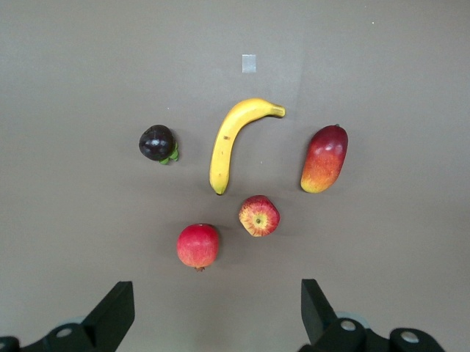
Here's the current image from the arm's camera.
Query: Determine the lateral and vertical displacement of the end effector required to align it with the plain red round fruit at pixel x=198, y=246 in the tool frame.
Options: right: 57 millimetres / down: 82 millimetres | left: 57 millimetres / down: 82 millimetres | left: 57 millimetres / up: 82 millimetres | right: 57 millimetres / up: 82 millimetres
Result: left: 57 millimetres / down: 82 millimetres
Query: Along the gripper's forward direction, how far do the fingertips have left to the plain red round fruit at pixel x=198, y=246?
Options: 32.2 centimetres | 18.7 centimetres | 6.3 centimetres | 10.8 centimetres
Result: 32.2 centimetres
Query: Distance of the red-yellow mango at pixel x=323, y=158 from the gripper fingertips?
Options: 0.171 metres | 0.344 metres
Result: 0.344 metres
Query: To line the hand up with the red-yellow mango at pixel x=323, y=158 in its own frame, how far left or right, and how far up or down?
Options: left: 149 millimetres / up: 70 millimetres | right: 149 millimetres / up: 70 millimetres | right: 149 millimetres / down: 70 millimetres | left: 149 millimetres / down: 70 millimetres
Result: right: 149 millimetres / up: 70 millimetres
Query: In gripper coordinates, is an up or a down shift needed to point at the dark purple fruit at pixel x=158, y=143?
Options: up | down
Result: up
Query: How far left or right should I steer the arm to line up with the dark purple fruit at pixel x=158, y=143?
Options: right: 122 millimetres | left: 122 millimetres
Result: left: 122 millimetres
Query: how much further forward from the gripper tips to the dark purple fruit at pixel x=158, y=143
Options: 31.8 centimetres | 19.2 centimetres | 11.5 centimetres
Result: 31.8 centimetres
